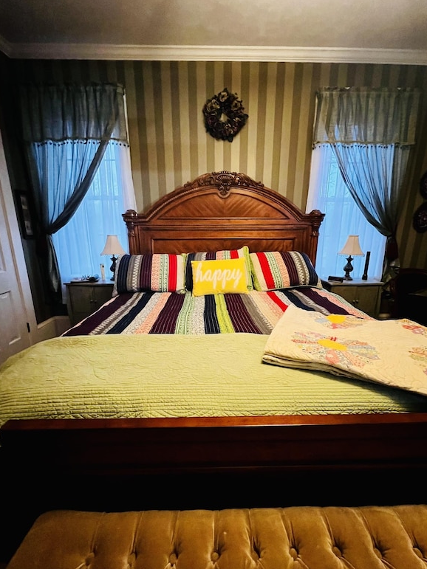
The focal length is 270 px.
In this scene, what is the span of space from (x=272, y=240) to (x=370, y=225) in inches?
43.3

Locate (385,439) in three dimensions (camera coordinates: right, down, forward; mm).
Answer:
(555, 504, 834)

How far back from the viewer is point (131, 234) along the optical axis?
2.67 m

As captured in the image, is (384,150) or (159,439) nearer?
(159,439)

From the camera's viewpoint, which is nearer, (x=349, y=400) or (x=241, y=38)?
(x=349, y=400)

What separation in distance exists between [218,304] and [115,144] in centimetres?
192

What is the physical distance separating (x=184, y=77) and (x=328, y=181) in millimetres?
1694

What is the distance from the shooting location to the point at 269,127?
2652 mm

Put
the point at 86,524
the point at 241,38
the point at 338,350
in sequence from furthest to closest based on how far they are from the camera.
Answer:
the point at 241,38, the point at 338,350, the point at 86,524

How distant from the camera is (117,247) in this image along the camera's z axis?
2526 millimetres

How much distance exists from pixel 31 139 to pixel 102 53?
999 mm

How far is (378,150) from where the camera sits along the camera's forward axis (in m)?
2.62

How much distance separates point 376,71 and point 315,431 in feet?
10.8

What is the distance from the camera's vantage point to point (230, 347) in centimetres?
115

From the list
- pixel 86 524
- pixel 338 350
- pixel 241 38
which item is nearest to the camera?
pixel 86 524

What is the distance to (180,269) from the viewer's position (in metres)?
2.30

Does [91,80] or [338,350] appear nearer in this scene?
[338,350]

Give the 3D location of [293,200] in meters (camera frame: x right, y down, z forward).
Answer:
(0.84, -0.87, 2.82)

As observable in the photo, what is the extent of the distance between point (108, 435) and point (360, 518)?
81 centimetres

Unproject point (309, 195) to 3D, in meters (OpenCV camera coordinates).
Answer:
(0.99, -0.90, 2.76)

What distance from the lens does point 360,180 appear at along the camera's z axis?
267 cm

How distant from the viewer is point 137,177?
2.71 metres

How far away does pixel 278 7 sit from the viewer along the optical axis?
196 cm
